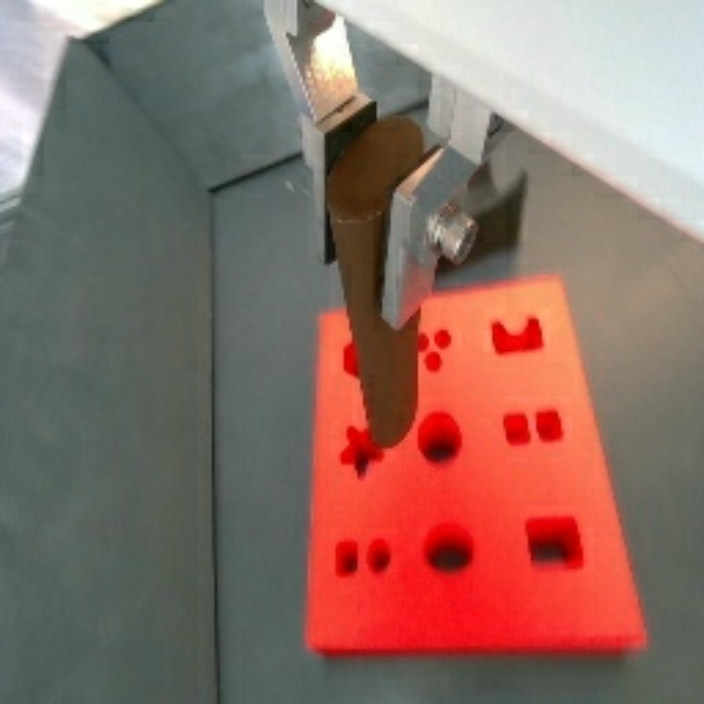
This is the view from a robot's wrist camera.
Question: Estimate the extra distance from the camera to the spot at pixel (75, 108) compared with the spot at pixel (160, 603). Report lengths in cm. Round it. Answer in a sentence.
Answer: Relative to the spot at pixel (160, 603), the spot at pixel (75, 108) is further back by 17 centimetres.

Question: camera to the spot at pixel (356, 229) distance pls
Report lengths in cm. Round it. Answer in a sentence.
Answer: The distance between the lens and the spot at pixel (356, 229) is 12 centimetres.

Question: Estimate depth: the spot at pixel (424, 581). Report lengths in cm. Round it. Answer in a sentence.
Answer: The spot at pixel (424, 581) lies at roughly 32 centimetres from the camera.

Question: distance from camera to the spot at pixel (364, 499) in cm? Round it. Answer in a sentence.
Answer: From the viewpoint of this photo, the spot at pixel (364, 499) is 35 centimetres away.

Question: What's the camera's distance to the spot at pixel (699, 372) in cm? Round it. Answer in a sentence.
Answer: Seen from the camera, the spot at pixel (699, 372) lies at a depth of 38 centimetres.

Question: Work out how far the spot at pixel (356, 229) is from the spot at pixel (152, 402). Report lengths in cm. Round it. Answer in a sentence.
Answer: Measured in 3D, the distance from the spot at pixel (356, 229) to the spot at pixel (152, 402) is 37 centimetres.

Question: Depth reading at the spot at pixel (152, 402) in cm? Round it. Answer in a sentence.
Answer: The camera sees the spot at pixel (152, 402) at a depth of 43 centimetres.

